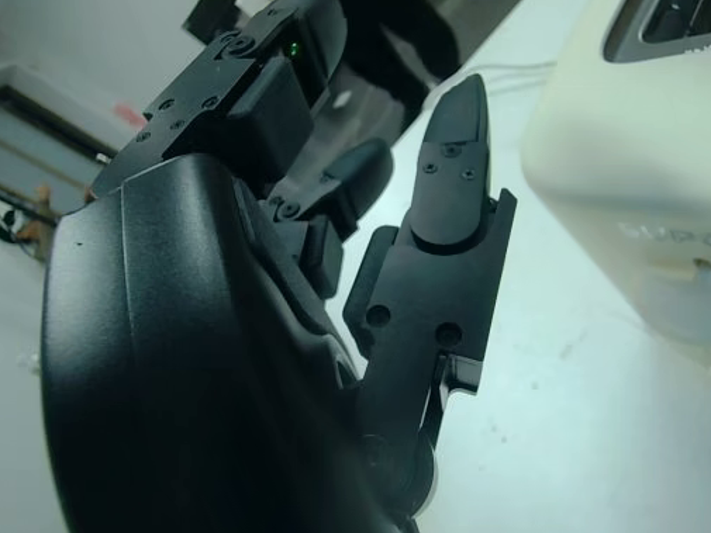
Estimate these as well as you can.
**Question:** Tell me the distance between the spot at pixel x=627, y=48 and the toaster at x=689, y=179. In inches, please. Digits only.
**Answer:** 2.3

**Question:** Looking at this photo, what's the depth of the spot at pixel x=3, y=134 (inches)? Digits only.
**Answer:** 105.0

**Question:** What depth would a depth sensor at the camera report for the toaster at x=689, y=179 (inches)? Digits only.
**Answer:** 3.7

